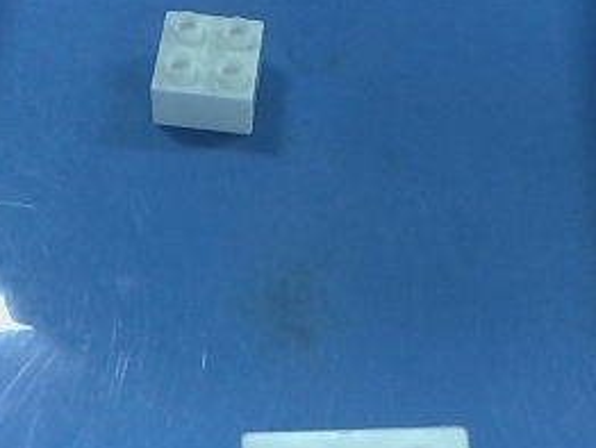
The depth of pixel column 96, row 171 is 0.329 meters.
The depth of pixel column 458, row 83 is 0.356 meters.
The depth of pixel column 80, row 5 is 0.362 meters.
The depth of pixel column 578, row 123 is 0.350 meters.
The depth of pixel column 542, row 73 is 0.360 meters.
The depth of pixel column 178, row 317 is 0.306 meters.
